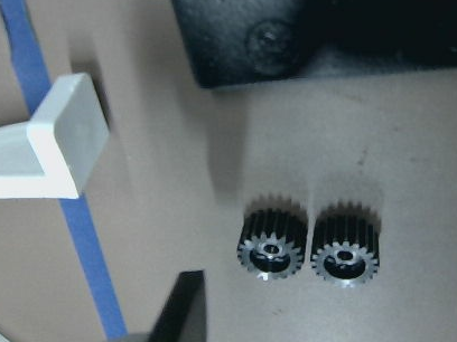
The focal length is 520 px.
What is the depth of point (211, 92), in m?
0.15
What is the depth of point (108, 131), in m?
0.16
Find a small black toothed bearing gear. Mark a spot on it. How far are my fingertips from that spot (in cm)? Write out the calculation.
Where the fingertips would meet: pixel (333, 288), depth ~ 16.0 cm
Small black toothed bearing gear: pixel (271, 245), depth ~ 17.3 cm
Ahead = object depth - fingertip depth = 17.3 - 16.0 = 1.3 cm
Right of the fingertips ~ -2.0 cm
Down from the fingertips ~ -1.0 cm
Straight-line distance = sqrt(ahead**2 + right**2 + down**2) = sqrt(1.3**2 + (-2.0)**2 + (-1.0)**2) = 2.6 cm
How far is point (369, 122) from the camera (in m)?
0.15
